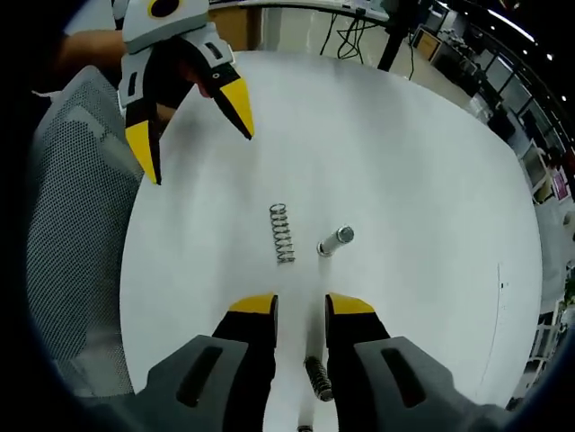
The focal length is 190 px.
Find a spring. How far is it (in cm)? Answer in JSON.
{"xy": [278, 211], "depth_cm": 17.7}
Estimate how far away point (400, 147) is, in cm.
23.0
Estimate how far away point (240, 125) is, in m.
0.126
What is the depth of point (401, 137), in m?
0.238
